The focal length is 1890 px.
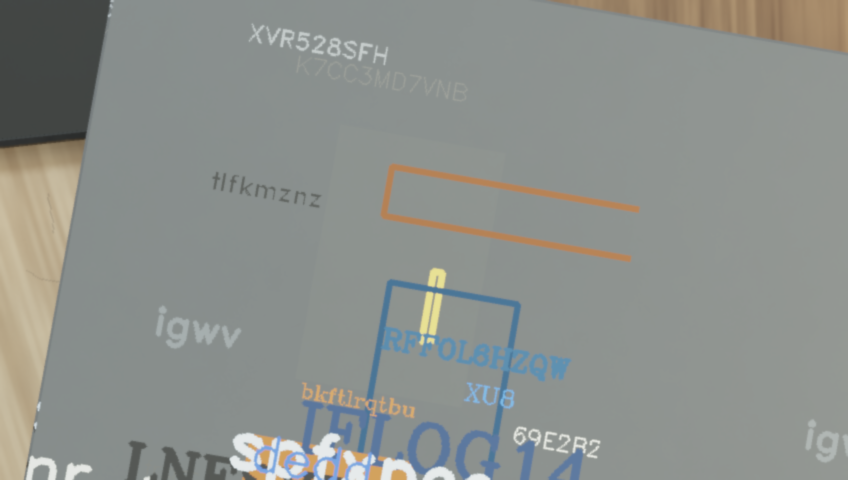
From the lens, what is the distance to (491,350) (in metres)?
0.440

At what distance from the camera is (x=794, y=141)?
442mm

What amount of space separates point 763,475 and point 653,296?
49mm

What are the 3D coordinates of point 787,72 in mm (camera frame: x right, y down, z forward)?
(85, -39, 442)

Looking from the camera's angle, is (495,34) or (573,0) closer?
(495,34)

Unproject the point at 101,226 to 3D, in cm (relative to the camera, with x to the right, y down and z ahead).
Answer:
(-7.5, -0.3, 44.1)

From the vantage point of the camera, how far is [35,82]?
0.530 metres

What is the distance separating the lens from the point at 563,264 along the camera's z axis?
1.446 feet

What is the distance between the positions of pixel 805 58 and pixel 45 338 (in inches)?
9.01

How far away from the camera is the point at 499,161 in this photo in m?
0.442

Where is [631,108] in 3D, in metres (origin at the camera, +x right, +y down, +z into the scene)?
(0.049, -0.031, 0.442)

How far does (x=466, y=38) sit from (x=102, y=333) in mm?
110

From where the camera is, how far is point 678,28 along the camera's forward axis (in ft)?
1.453

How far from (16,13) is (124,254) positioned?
0.120 metres

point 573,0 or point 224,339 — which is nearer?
point 224,339

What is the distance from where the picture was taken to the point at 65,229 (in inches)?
21.11

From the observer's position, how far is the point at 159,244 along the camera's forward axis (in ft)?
1.447

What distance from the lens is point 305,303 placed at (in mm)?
440

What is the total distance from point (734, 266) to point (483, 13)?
84 millimetres

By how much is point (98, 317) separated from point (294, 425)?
52mm
